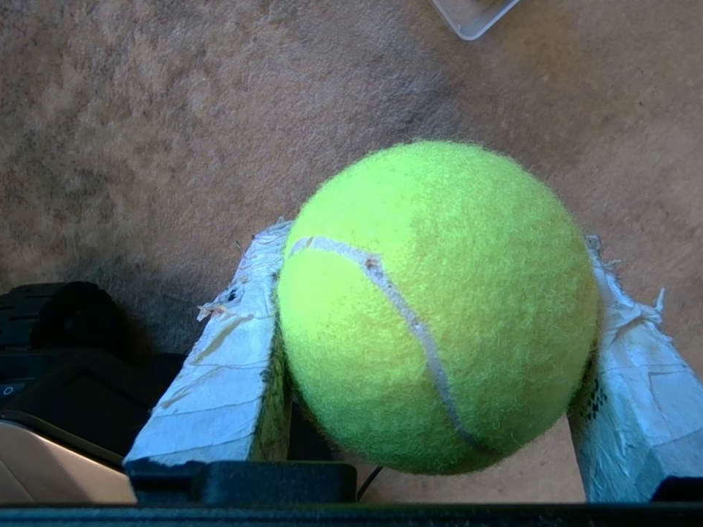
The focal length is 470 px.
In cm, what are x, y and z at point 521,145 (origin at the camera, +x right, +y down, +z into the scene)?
(15.8, -11.0, 43.0)

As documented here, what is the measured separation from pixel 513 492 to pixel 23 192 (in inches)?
25.18

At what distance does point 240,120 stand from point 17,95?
0.679ft

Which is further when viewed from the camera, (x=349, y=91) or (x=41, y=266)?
(x=41, y=266)

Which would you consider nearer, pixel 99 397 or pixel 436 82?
pixel 99 397

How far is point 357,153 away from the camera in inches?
17.52

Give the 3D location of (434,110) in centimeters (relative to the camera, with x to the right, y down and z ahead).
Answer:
(7.6, -13.9, 42.7)

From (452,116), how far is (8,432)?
0.396 m

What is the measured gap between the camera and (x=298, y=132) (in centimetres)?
44.3

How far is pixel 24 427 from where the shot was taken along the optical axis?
10.77 inches

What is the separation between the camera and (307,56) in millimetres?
421

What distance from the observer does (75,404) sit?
30.1cm

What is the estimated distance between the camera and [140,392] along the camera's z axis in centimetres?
33.8

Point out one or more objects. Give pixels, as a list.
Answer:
- tennis ball (435,307)

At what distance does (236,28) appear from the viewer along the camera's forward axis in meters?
0.419

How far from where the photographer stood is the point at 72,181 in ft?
1.568

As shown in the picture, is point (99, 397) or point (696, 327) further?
point (696, 327)

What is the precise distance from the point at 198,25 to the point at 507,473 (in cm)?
58.2
